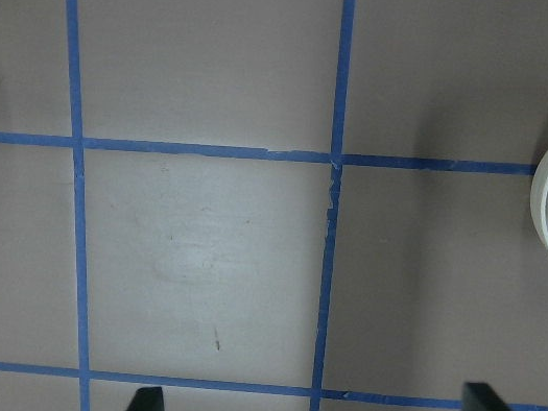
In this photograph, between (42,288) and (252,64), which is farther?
(42,288)

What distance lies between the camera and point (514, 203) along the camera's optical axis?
44.4 centimetres

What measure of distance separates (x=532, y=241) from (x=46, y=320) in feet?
1.581

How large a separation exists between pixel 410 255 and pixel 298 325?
0.426 feet

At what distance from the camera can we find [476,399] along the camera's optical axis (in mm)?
132

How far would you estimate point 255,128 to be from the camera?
44.1cm

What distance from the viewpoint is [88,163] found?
455 mm

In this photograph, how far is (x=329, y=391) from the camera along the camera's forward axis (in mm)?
490

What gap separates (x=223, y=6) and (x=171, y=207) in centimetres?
18.5

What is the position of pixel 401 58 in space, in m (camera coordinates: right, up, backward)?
(0.110, 0.127, -0.424)

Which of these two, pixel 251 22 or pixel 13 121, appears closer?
pixel 251 22

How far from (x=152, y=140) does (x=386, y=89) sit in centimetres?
21.5

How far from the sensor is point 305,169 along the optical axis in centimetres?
44.7

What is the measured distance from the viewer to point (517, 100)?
1.397 ft

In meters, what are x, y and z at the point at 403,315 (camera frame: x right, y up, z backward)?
(0.126, -0.108, -0.470)

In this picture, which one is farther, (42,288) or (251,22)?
(42,288)

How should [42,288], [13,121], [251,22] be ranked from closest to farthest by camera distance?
[251,22] < [13,121] < [42,288]

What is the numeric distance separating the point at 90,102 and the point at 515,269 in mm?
424

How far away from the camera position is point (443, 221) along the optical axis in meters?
0.450

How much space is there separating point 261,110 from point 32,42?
0.213m

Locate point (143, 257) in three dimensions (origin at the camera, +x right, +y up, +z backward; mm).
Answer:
(-127, -51, -471)

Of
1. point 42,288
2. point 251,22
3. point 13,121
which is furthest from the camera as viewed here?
point 42,288

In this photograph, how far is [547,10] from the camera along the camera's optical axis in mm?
410
